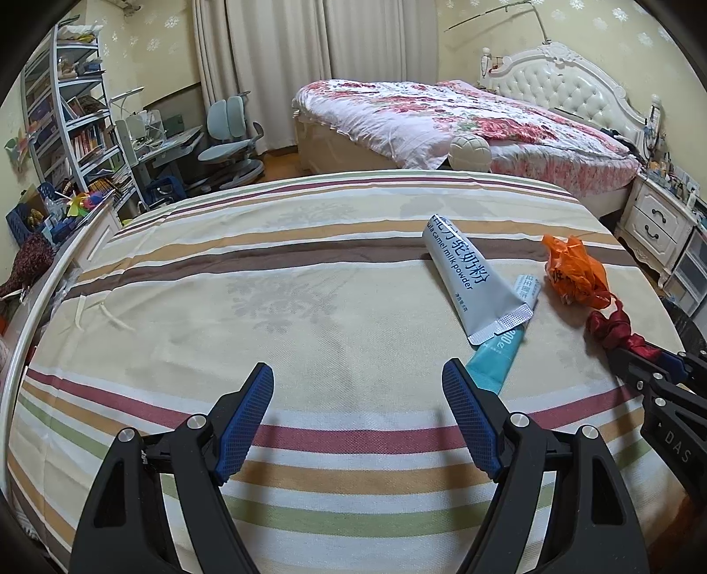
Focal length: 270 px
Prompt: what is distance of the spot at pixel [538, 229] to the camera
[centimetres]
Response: about 22.1 centimetres

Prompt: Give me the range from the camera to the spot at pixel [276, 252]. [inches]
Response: about 8.6 inches

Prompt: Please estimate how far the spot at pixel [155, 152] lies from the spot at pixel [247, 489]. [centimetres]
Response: about 204.7 centimetres

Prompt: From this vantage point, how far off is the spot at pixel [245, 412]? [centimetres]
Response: about 8.3 centimetres

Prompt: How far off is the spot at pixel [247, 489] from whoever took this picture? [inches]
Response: about 3.8 inches

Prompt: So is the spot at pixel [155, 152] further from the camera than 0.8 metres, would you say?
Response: yes

